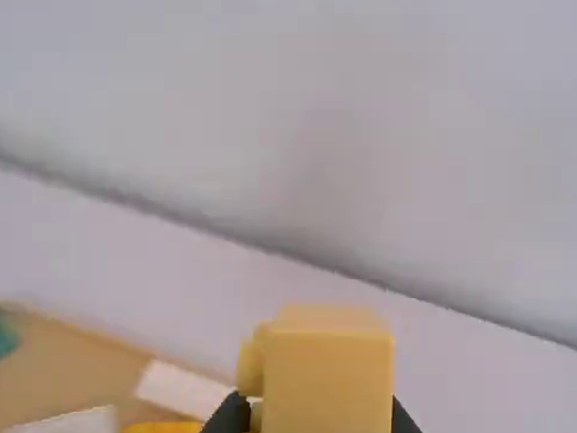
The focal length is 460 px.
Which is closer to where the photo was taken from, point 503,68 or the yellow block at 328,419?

the yellow block at 328,419

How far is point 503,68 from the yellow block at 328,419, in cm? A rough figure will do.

33 cm

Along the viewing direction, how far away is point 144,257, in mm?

434 mm

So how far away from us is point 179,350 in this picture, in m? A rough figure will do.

0.37 m

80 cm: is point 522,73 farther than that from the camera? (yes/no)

no

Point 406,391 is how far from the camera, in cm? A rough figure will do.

38 cm

